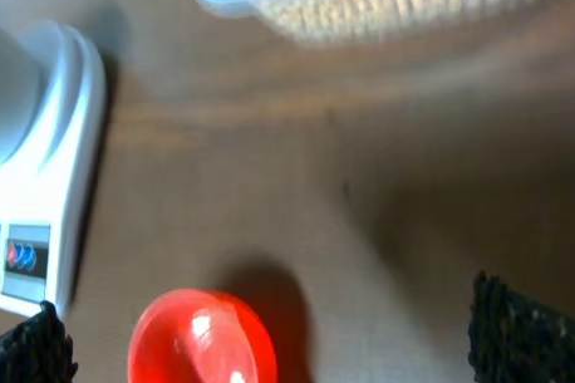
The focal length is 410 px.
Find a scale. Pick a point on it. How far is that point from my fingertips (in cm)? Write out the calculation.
Where the fingertips would meet: pixel (253, 336), depth: about 9.5 cm
Scale: pixel (23, 219), depth: about 29.2 cm
Forward = object depth - fingertip depth = 29.2 - 9.5 = 19.7 cm
Right of the fingertips: about -16.7 cm
Down from the fingertips: about -1.1 cm
Total distance = sqrt(forward^2 + right^2 + down^2) = sqrt(19.7^2 + (-16.7)^2 + (-1.1)^2) = 25.8 cm
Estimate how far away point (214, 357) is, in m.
0.18
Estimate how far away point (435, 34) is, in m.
0.17
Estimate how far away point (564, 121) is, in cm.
13.9
